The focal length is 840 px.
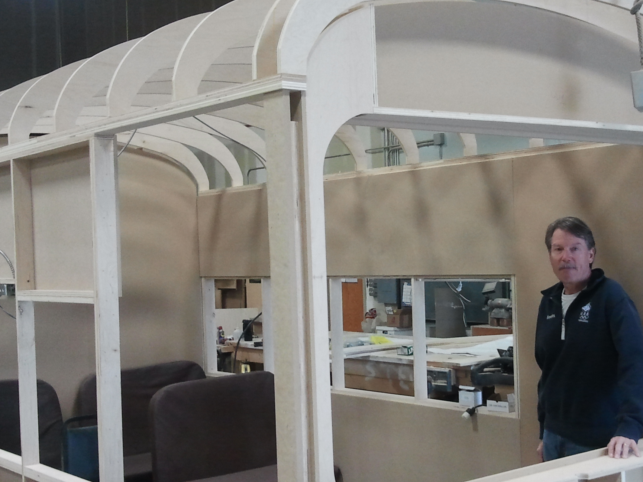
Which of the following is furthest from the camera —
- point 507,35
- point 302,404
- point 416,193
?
point 416,193

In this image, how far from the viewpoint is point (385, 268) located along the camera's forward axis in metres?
5.26

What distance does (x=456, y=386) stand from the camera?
227 inches

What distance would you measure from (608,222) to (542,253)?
402mm

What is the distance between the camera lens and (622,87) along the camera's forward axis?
9.94 feet

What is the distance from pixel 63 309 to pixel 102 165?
3129 millimetres

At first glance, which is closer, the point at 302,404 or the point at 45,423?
the point at 302,404

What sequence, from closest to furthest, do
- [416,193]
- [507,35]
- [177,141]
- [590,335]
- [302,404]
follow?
[302,404]
[507,35]
[590,335]
[416,193]
[177,141]

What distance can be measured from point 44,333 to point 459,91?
4141 millimetres

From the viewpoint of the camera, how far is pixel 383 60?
254 centimetres

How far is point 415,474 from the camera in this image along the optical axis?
5105mm

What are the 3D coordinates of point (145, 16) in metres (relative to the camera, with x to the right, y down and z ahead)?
(-2.64, -3.38, 13.09)

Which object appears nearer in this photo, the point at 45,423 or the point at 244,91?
the point at 244,91

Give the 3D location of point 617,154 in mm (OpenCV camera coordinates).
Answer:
(1424, -416, 3980)

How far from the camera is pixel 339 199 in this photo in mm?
5568

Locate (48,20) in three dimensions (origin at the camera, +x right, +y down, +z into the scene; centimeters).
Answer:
(-474, -383, 1521)

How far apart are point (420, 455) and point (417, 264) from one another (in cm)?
117

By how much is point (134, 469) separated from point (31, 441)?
198 centimetres

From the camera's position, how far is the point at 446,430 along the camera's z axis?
4880 mm

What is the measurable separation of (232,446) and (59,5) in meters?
11.9

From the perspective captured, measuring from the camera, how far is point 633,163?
3.91m

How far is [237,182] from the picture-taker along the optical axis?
6524mm

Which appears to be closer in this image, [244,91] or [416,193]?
[244,91]
